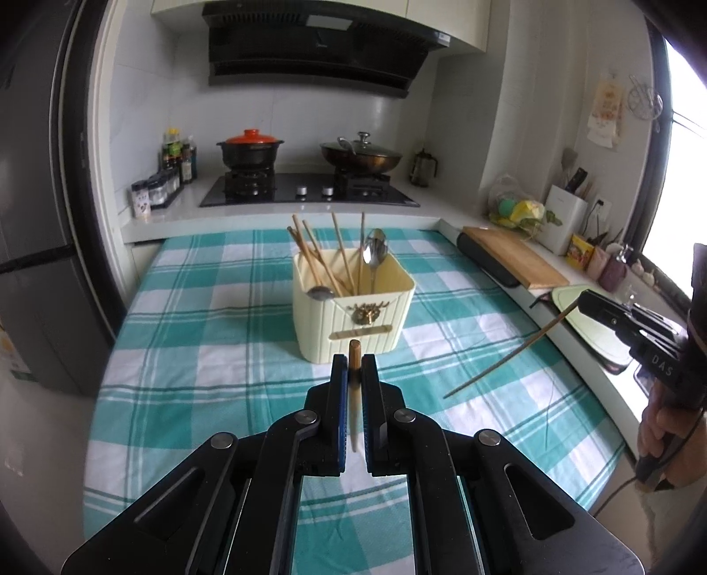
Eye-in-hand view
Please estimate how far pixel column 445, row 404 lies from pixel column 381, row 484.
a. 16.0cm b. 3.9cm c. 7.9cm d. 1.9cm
a. 16.0cm
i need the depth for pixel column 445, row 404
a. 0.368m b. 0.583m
a. 0.368m
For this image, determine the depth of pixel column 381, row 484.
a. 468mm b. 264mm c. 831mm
b. 264mm
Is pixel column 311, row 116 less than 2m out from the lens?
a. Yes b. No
a. Yes
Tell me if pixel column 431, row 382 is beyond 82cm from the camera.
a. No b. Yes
a. No
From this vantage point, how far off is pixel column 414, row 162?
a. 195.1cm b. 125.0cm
b. 125.0cm
